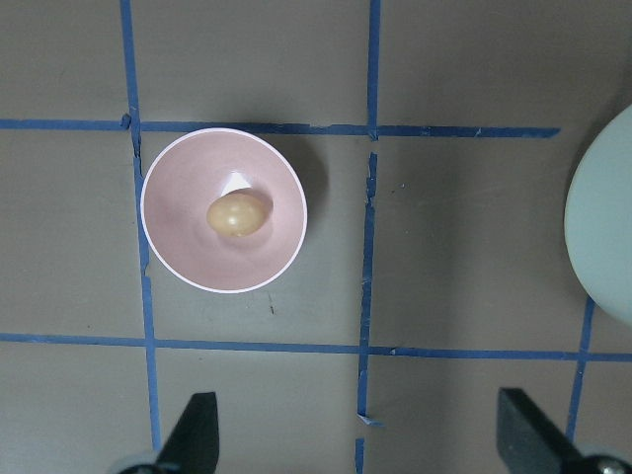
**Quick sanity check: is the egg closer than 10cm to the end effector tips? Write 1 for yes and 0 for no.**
0

